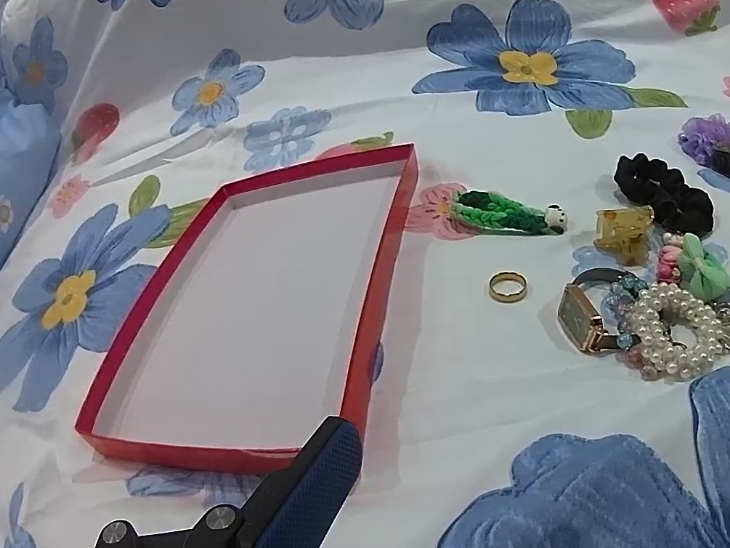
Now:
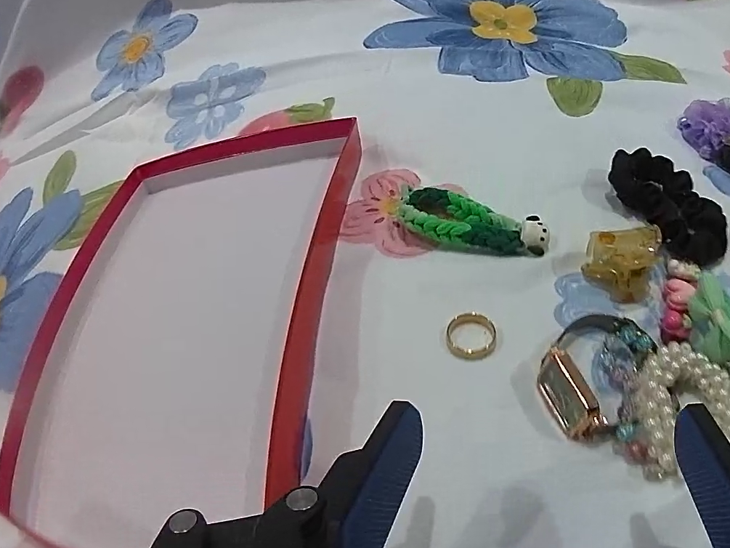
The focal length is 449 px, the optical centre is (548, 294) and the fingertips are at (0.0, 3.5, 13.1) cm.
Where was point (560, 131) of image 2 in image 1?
[576, 149]
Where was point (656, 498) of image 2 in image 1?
[651, 390]
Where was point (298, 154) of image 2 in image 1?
[365, 174]
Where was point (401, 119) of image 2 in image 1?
[449, 146]
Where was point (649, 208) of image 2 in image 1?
[647, 199]
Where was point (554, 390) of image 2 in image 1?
[569, 317]
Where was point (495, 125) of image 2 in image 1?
[525, 147]
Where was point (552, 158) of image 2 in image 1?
[570, 169]
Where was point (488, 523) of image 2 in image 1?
[517, 403]
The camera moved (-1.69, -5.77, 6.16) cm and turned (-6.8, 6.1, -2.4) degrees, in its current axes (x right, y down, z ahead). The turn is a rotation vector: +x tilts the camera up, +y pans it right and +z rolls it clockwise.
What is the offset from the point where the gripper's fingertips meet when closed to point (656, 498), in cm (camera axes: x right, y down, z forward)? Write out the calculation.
Match in image 1: (651, 390)
Lens distortion: too large to triangulate
Depth by eye: about 16.0 cm
Right of the camera: about 4.2 cm
Down from the camera: about 8.1 cm
From the fingertips = (right, down, depth) - fingertips = (4.2, 8.1, 16.0) - (0.0, 3.5, 13.1) = (4.2, 4.6, 2.9) cm
Between the fingers? no
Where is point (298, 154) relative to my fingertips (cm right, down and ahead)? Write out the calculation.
Match in image 1: (365, 174)
Lens distortion: too large to triangulate
Depth by eye: about 27.6 cm
Right of the camera: about -18.0 cm
Down from the camera: about -10.0 cm
From the fingertips = (right, down, depth) - fingertips = (-18.0, -10.0, 27.6) - (0.0, 3.5, 13.1) = (-18.0, -13.5, 14.5) cm
Between the fingers? no
